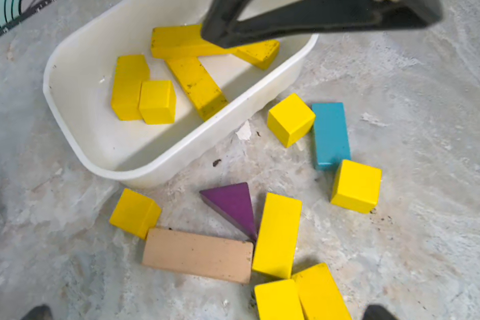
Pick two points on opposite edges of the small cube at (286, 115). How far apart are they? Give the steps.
True span ≈ 3.5 cm
Opposite edges: (277, 104), (303, 135)
Apparent span = √((303 - 277)² + (135 - 104)²) = 40 px
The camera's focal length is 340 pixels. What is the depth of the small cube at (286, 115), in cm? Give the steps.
Distance = focal length · true span / apparent span = 340 · 3.5 / 40 = 29.8 cm
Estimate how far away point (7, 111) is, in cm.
38.5
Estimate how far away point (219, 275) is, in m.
0.270
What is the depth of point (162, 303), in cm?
28.0
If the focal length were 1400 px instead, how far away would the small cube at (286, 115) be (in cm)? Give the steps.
Distance = focal length · true span / apparent span = 1400 · 3.5 / 40 = 122.5 cm
